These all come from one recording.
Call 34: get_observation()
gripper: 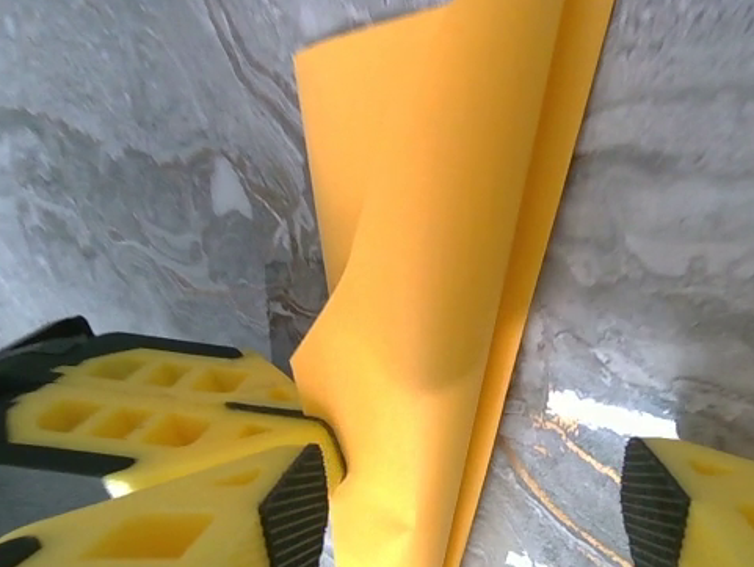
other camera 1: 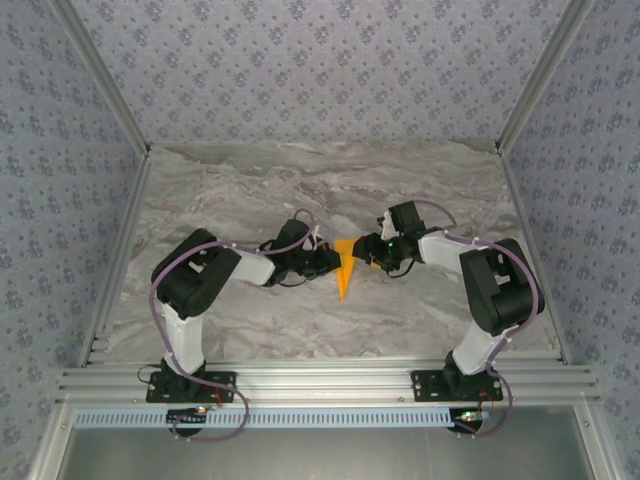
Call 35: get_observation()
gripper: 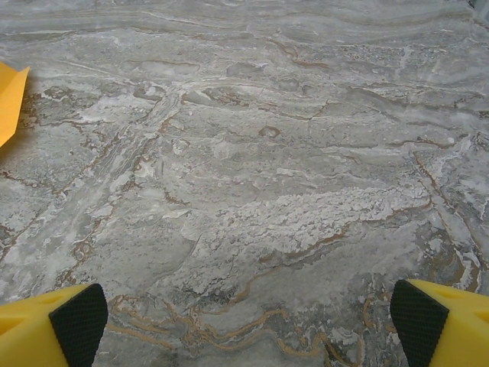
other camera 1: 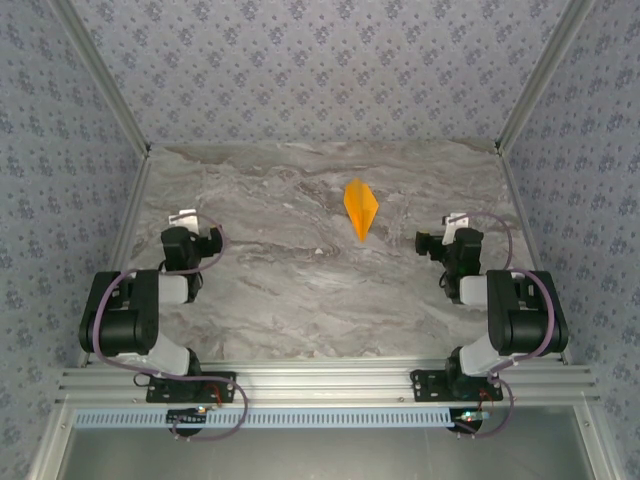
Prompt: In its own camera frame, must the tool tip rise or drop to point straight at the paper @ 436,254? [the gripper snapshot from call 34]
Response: up

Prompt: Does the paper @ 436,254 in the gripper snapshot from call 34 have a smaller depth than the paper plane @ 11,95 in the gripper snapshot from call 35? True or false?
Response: true

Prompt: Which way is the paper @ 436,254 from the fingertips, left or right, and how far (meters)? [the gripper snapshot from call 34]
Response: 0.006 meters left

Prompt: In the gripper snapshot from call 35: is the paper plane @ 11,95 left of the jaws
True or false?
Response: true

